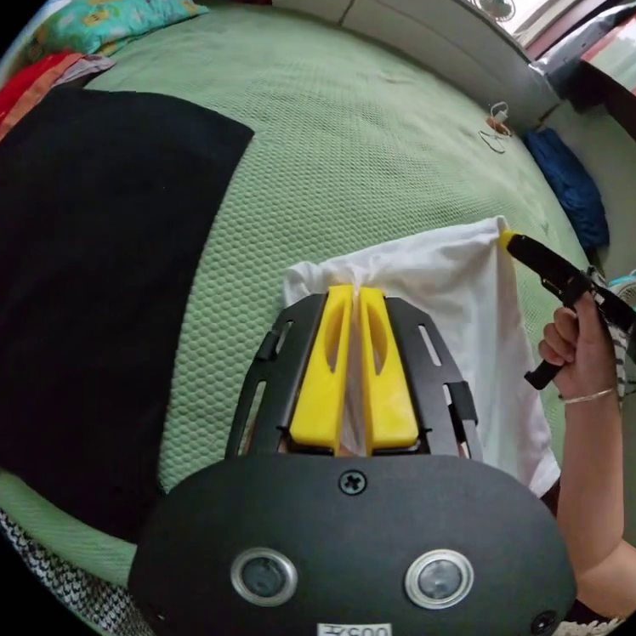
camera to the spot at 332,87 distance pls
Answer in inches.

About 13.1in

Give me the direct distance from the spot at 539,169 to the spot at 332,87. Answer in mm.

About 1336mm

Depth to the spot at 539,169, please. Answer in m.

About 0.782m

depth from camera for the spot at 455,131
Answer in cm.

About 47.8cm

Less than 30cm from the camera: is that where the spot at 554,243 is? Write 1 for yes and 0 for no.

0

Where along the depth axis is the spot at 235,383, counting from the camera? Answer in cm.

About 18.5cm

